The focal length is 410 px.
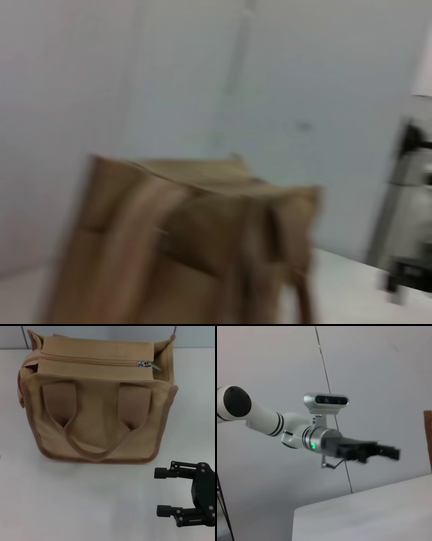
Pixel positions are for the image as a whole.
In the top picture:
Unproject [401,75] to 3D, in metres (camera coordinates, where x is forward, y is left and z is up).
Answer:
(0.864, -0.395, 0.185)

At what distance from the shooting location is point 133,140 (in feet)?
2.386

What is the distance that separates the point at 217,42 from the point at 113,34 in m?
0.334

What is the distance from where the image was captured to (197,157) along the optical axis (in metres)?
0.966

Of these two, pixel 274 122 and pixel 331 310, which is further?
pixel 274 122

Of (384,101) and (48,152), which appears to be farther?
(384,101)

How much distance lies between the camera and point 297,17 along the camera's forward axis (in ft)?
3.136

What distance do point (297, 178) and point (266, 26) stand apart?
374 mm

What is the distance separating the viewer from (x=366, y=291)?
0.767 metres

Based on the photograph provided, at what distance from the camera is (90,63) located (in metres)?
0.591

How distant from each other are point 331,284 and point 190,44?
1.746 ft

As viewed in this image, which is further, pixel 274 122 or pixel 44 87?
pixel 274 122

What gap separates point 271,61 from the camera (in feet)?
3.249

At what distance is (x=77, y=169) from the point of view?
624 millimetres

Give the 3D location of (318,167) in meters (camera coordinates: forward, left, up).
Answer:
(0.957, -0.248, -0.009)

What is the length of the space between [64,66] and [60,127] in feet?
0.272

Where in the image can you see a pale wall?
(202, 74)

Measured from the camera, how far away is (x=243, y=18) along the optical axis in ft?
3.209
